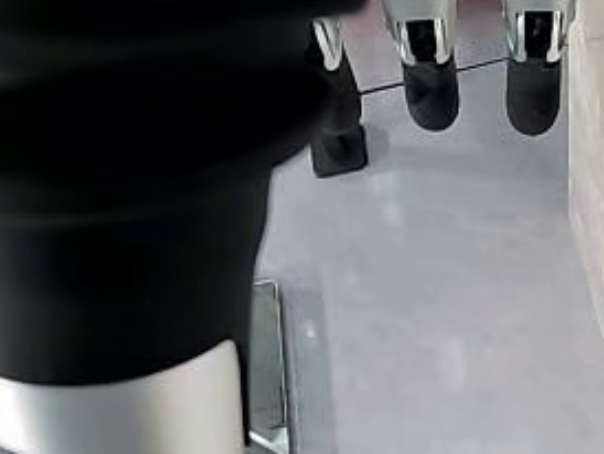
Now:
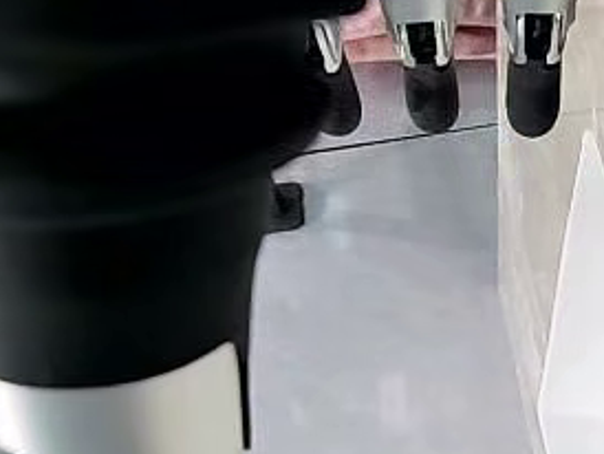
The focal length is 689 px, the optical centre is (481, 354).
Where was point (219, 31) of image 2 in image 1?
on the gripper
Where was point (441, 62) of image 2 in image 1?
on the gripper
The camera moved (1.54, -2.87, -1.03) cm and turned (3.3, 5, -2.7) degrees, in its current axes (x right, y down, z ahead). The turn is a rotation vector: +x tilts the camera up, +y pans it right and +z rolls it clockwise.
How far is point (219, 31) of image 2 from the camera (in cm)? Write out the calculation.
Same point in image 1: it moves with the camera, so can't triangulate
Depth by eye ≈ 5.1 cm
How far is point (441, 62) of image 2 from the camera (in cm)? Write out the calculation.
Same point in image 1: it moves with the camera, so can't triangulate
Depth by eye ≈ 14.7 cm
